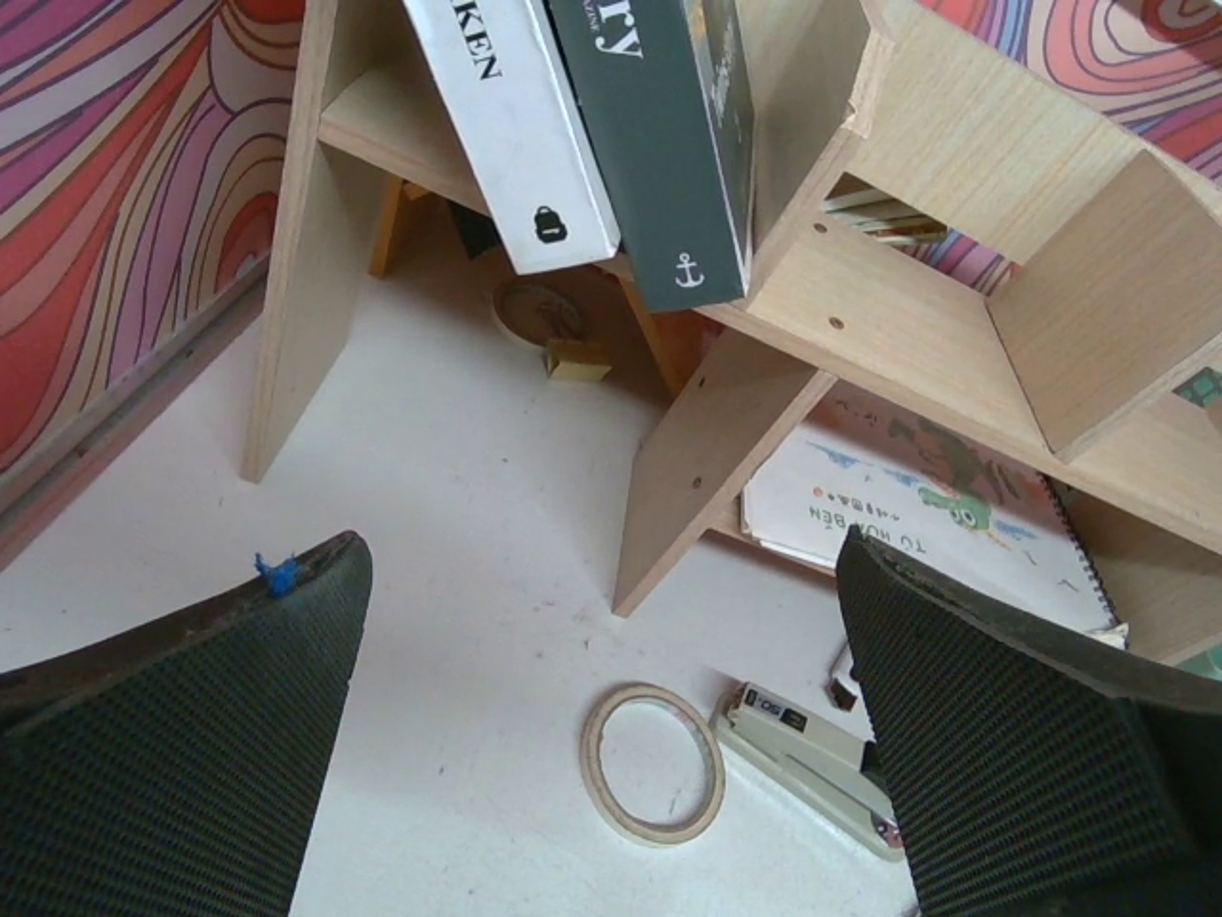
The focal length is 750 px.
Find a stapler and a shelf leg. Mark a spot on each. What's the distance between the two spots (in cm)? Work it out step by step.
Stapler: at (825, 765), depth ~ 45.8 cm
Shelf leg: at (749, 392), depth ~ 42.0 cm
Offset across the image ~ 23.1 cm
Depth offset = 45.8 - 42.0 = 3.8 cm
Total distance = sqrt(offset across the image**2 + depth offset**2) = sqrt(23.1**2 + 3.8**2) = 23.4 cm
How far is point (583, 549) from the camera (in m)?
0.535
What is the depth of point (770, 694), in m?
0.477
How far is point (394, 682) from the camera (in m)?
0.420
